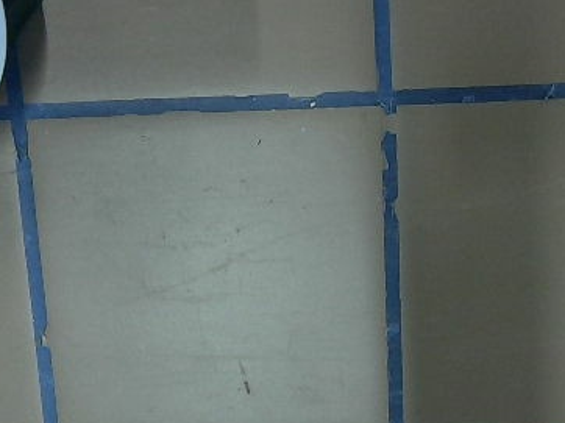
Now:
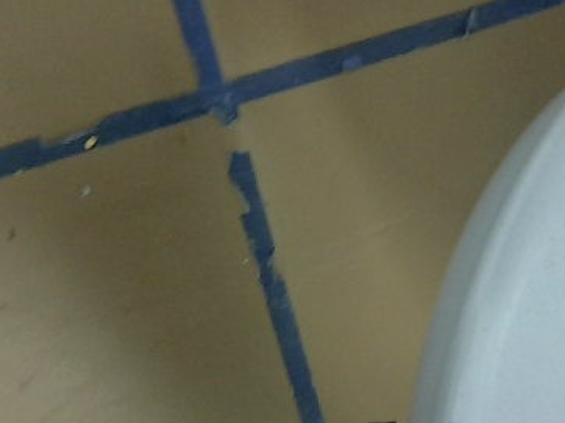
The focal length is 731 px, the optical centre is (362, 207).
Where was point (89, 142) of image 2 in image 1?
[312, 104]
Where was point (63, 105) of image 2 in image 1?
[306, 79]
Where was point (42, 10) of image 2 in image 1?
[311, 28]
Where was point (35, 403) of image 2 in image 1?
[237, 246]
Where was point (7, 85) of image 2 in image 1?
[282, 62]
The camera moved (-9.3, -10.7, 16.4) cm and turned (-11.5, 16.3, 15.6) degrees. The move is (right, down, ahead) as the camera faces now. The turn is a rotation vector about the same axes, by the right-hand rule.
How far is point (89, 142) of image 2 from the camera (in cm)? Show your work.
In image 1: (312, 104)
Lens distortion: small
Corrected for the turn = (312, 104) rotated by (11.5, -16.3, -15.6) degrees = (35, -14)
Parallax in y = -14 - 142 = -156 px
Pixels from centre = -14 - 207 = -221 px
Depth = (focal length · move down - pixels from centre · move ahead) / parallax = (731 · (-10.7) - (-221) · 16.4) / (-156) = (-7821.7 - (-3624.4)) / (-156) = -4197.3 / (-156) = 26.9 cm
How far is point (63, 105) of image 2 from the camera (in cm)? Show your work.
In image 1: (306, 79)
Lens distortion: small
Corrected for the turn = (306, 79) rotated by (11.5, -16.3, -15.6) degrees = (18, -41)
Parallax in y = -41 - 105 = -146 px
Pixels from centre = -41 - 207 = -248 px
Depth = (focal length · move down - pixels from centre · move ahead) / parallax = (731 · (-10.7) - (-248) · 16.4) / (-146) = (-7821.7 - (-4067.2)) / (-146) = -3754.5 / (-146) = 25.7 cm
